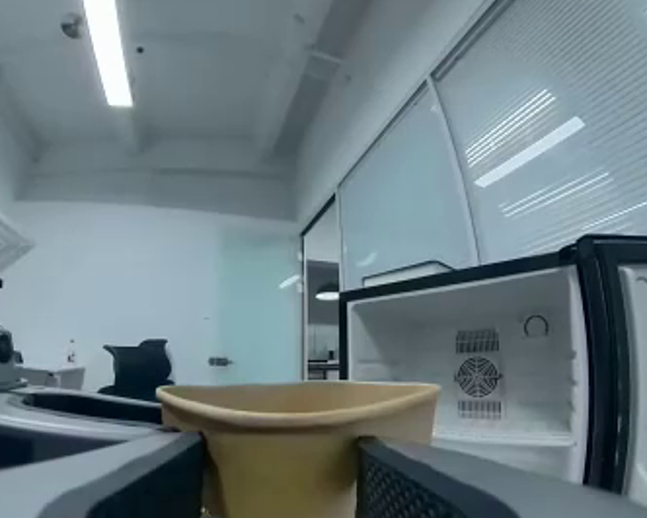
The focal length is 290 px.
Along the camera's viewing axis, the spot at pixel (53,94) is 6.0 ft out.
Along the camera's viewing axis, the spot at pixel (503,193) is 3.3 ft out.
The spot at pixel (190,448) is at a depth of 0.2 ft.
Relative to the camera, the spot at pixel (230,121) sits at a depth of 9.3 ft.
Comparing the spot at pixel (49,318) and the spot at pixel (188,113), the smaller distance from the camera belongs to the spot at pixel (49,318).
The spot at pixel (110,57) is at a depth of 4.6 ft.
